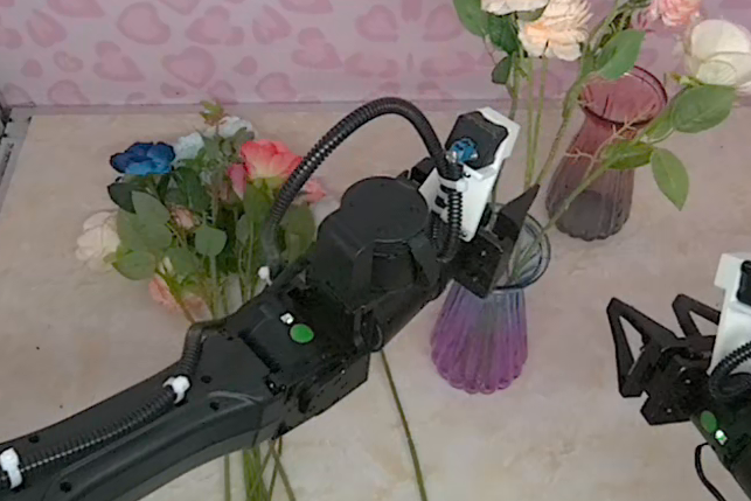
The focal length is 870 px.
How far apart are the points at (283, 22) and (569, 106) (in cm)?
50.8
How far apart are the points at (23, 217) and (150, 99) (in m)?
0.249
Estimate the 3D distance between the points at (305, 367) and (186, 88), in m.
0.776
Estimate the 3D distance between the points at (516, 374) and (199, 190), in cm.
43.9
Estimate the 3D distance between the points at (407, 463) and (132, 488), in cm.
46.6
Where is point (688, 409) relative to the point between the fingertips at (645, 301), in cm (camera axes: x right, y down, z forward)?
0.7, 7.0, -8.2
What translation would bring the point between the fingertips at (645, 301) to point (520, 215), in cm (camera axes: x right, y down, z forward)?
-12.1, -7.6, -8.9
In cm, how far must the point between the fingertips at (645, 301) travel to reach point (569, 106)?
18.0
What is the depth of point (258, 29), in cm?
117.2
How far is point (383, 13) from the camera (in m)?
1.154
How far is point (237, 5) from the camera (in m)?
1.141
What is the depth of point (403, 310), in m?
0.605
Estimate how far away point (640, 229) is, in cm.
108.8
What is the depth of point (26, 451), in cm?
46.1
